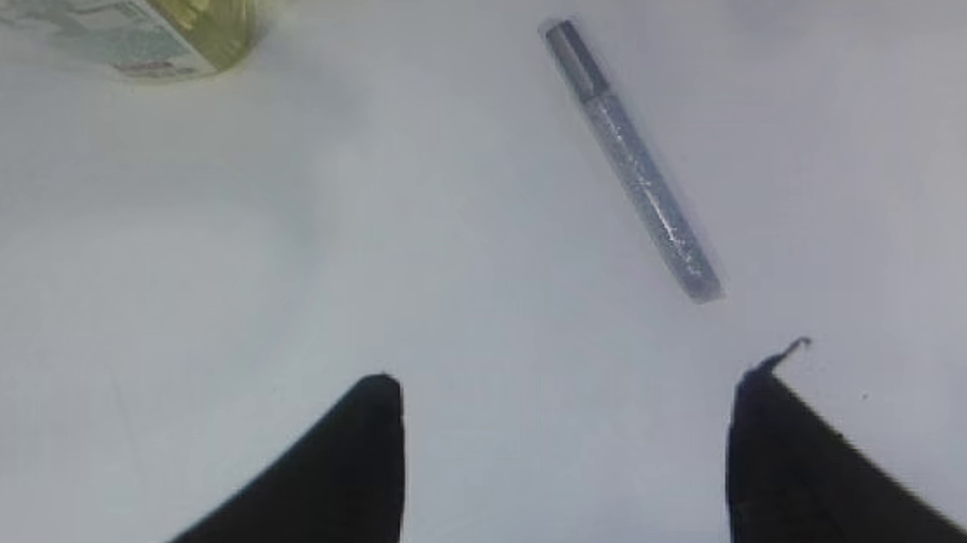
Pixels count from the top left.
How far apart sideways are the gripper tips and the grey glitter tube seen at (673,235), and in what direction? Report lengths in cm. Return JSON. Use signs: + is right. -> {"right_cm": 4.6}
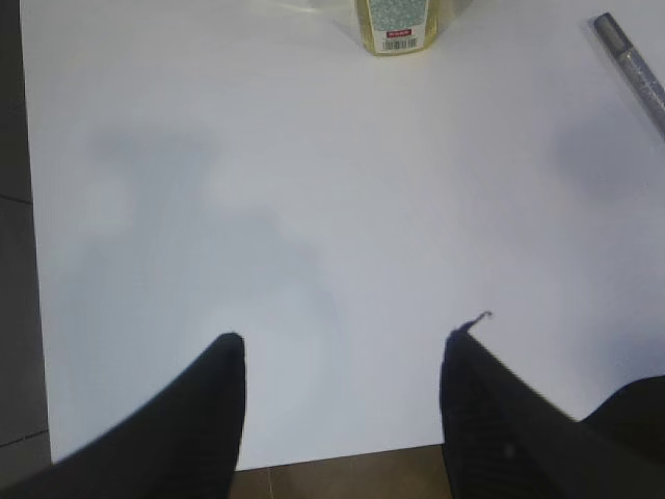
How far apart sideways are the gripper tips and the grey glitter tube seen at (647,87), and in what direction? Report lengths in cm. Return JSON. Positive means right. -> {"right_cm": 22.3}
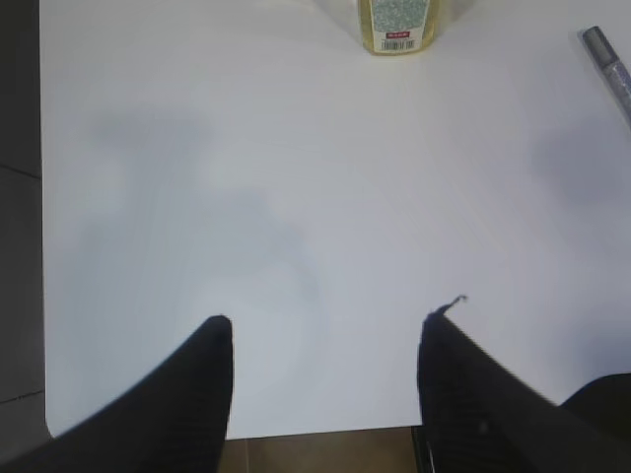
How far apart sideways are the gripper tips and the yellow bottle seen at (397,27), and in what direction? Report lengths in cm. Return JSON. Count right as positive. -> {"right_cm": 5.7}
